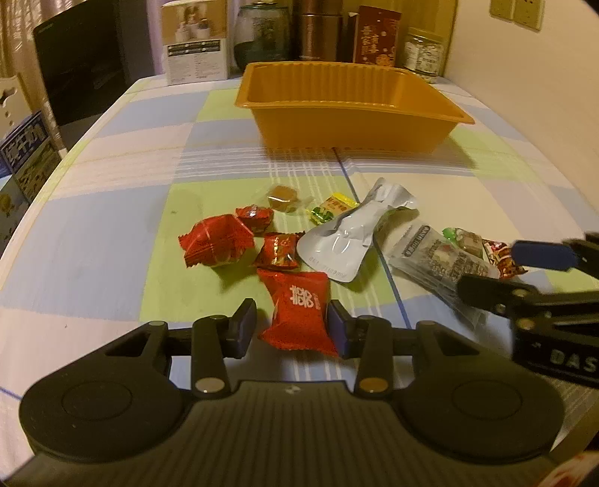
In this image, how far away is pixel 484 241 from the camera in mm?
210

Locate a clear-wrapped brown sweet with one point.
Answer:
(283, 195)

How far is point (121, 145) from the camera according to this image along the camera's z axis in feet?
1.038

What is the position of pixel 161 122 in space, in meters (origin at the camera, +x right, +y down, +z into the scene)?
(-0.195, -0.171, 0.360)

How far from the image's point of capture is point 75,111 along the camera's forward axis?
61.5 centimetres

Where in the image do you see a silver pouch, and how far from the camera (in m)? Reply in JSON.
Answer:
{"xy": [356, 232], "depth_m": 0.193}

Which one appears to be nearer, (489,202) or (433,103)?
(489,202)

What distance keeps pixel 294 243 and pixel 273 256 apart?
21mm

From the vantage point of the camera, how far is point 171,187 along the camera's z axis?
9.99 inches

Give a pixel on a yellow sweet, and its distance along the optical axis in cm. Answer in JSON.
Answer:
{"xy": [335, 206], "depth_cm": 22.6}

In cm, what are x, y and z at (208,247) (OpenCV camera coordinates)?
(-4.9, 0.7, 16.1)

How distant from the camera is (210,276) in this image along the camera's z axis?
18.7cm

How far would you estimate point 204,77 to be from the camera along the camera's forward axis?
489 millimetres

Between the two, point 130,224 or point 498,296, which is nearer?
point 498,296

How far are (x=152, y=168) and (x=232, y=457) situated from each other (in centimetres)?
30.1

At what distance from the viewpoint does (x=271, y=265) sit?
181 mm

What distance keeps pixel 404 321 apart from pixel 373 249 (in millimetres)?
64

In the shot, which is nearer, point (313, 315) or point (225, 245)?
point (313, 315)

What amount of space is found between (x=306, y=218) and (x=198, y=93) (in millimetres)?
373

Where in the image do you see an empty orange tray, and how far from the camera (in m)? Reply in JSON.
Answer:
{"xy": [352, 124], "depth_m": 0.270}

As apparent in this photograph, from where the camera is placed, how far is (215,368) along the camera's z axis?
6.8 cm

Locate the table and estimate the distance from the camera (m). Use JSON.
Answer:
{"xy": [112, 232], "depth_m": 0.210}
